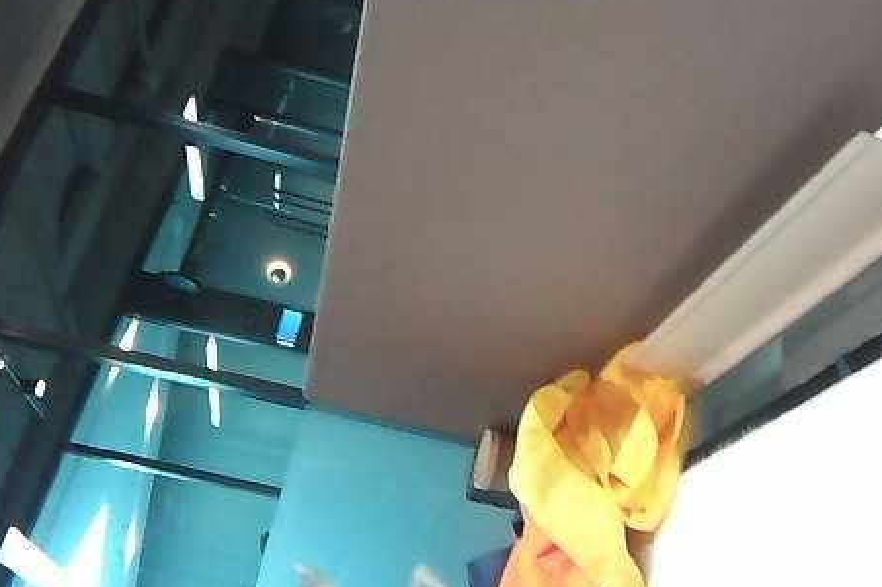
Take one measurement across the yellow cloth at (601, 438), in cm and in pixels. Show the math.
Physical size ≈ 19.4 cm
Opposite edges: (574, 560), (622, 349)
Apparent size = √((622 - 574)² + (560 - 349)²) = 216 px
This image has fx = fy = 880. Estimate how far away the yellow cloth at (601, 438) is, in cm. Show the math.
Distance = focal length · physical size / apparent size = 880 · 19.4 / 216 = 79.0 cm
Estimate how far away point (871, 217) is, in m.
0.551
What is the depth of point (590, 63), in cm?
53.4
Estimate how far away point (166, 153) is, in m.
5.777
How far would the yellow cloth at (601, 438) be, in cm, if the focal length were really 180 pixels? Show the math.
Distance = focal length · physical size / apparent size = 180 · 19.4 / 216 = 16.2 cm
